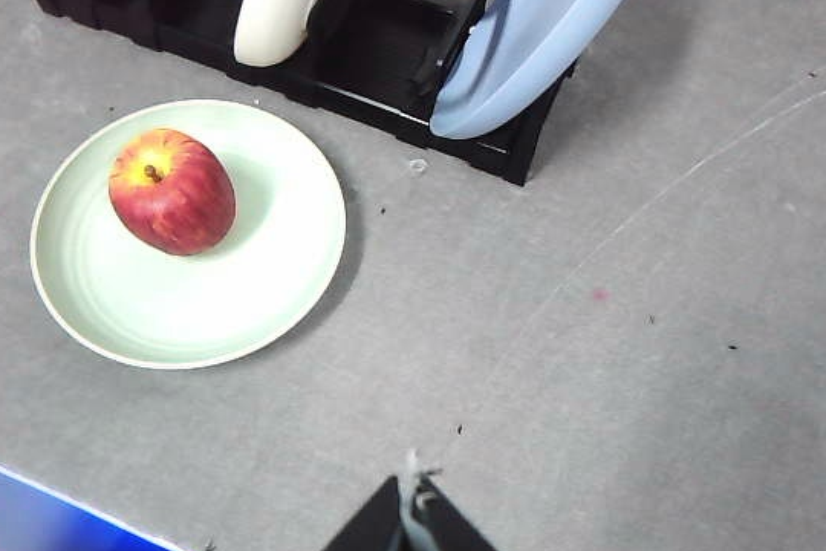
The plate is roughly 198mm across.
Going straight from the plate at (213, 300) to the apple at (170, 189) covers 77mm.
